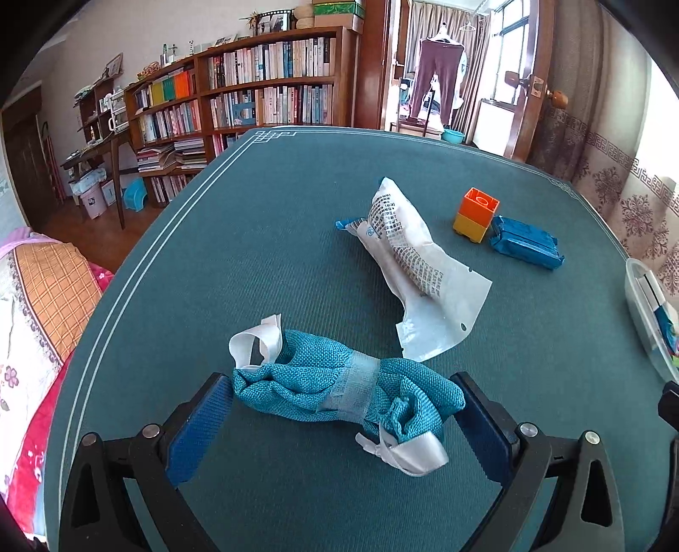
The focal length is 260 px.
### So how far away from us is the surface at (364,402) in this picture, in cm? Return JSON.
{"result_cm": 9.9}

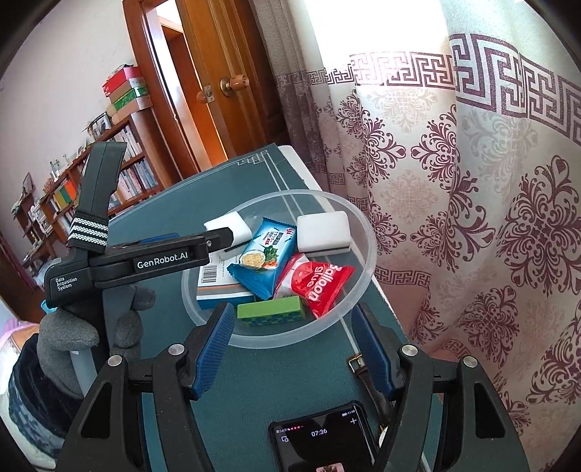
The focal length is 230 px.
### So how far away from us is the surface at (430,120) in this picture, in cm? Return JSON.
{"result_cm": 22.9}

